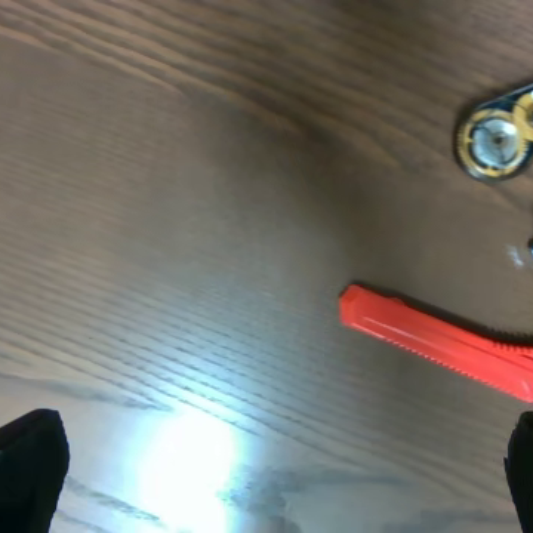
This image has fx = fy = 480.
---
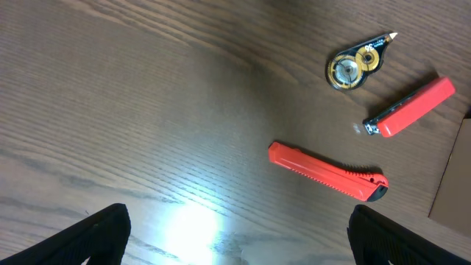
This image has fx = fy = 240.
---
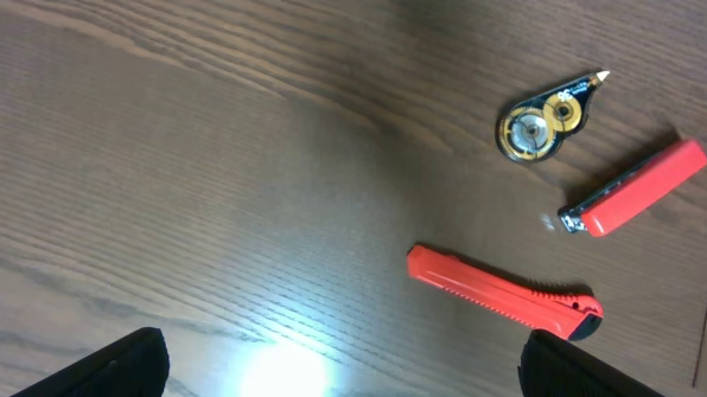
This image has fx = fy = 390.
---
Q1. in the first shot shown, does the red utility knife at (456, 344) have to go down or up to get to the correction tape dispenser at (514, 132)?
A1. up

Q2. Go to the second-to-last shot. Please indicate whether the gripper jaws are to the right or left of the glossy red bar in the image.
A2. left

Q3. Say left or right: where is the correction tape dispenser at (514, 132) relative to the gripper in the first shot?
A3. right

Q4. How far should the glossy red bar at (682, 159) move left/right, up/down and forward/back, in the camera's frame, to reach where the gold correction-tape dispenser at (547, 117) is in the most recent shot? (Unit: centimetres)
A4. left: 8.3 cm; up: 3.4 cm; forward: 2.1 cm

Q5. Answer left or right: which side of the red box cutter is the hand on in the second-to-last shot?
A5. left

